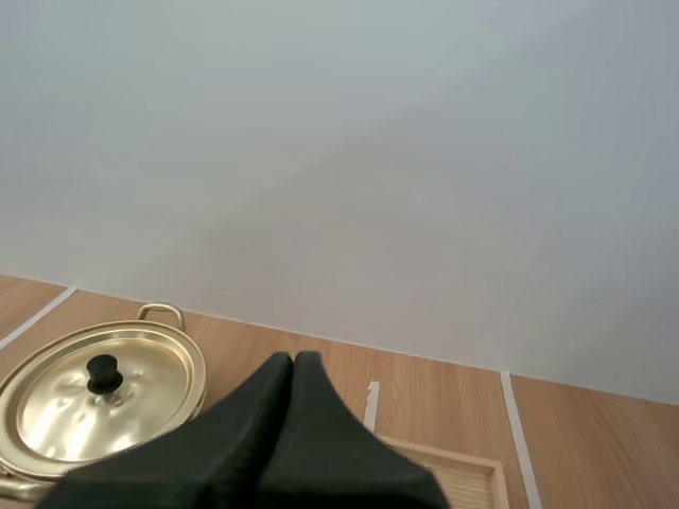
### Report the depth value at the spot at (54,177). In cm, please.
50.5cm.

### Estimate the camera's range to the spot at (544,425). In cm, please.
46.5cm.

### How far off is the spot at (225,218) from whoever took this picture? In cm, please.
49.2cm.

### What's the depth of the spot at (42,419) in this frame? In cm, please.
33.4cm.

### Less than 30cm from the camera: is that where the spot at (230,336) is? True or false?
False.

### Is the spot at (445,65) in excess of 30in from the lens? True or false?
False.

